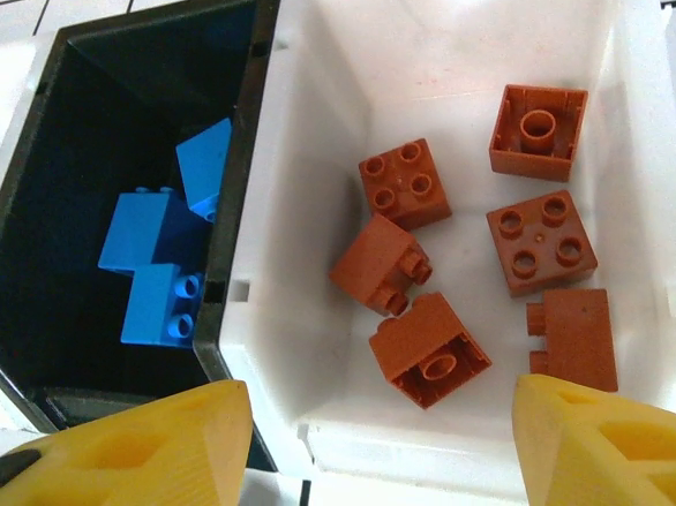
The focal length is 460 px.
Q: Is the orange-brown brick at x=400, y=180 positioned to the left or right of the gripper in this frame?
A. right
B. left
A: A
Q: Can you confirm the jaws are lined up with the blue brick at x=165, y=295 to within 3.8 cm?
A. No
B. Yes
A: A
Q: How far in front of the end effector tip, along its axis, is the blue brick at x=165, y=295?
A. 8.1 cm
B. 4.0 cm
A: A
Q: I'm the arm. In my wrist camera, how far is the orange-brown brick at x=400, y=180 above or below where I'm pointing?
A: 0.7 cm up
Q: What forward distance along the gripper's axis separates the fingertips from the orange-brown brick at x=400, y=180?
A. 23.8 cm
B. 11.4 cm
A: B
